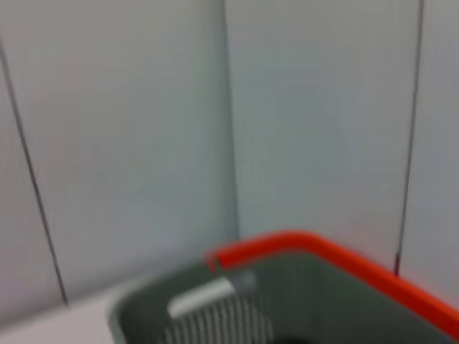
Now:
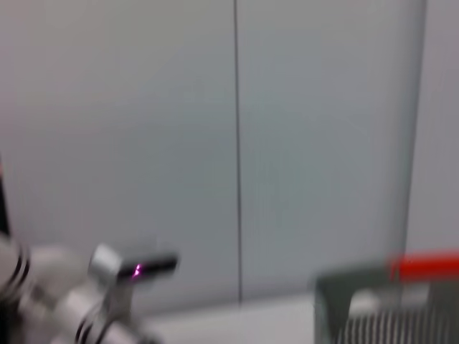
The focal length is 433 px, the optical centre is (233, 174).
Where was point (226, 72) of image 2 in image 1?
out of view
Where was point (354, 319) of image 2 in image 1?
[177, 326]
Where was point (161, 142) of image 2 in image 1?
out of view
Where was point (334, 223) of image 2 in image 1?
[161, 192]
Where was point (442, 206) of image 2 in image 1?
[265, 164]
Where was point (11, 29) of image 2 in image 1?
out of view
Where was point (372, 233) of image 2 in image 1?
[203, 195]
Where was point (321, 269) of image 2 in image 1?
[154, 244]
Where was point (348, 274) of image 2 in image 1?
[162, 284]
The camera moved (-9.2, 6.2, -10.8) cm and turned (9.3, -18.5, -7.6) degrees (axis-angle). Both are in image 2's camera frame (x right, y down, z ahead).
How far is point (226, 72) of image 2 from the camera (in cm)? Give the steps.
In image 1: out of view, so can't triangulate
Estimated depth ≈ 75.6 cm
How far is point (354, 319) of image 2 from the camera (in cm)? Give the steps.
In image 1: (177, 326)
Lens distortion: small
With the camera's turn undone = (177, 326) rotated by (-9.3, 18.5, 7.6) degrees = (293, 411)
Shift in y = 411 − 319 = 92 px
Pixels from centre = 411 − 174 = 237 px
Depth = (focal length × move down − pixels from centre × move ahead) / shift = (433 × 6.2 − 237 × (-10.8)) / 92 = (2684.6 − (-2559.6)) / 92 = 5244.2 / 92 = 57.0 cm
